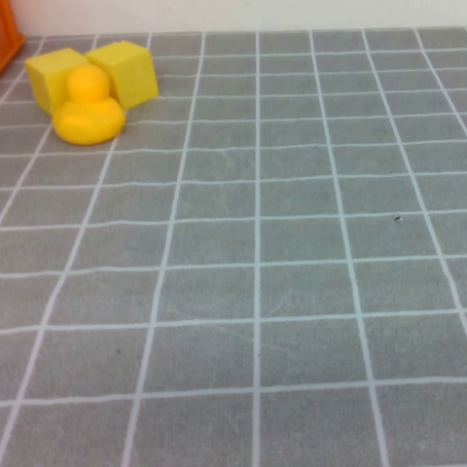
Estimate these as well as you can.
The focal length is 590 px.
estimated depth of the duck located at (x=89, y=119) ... 40.4 cm
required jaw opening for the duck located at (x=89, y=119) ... 4.2 cm
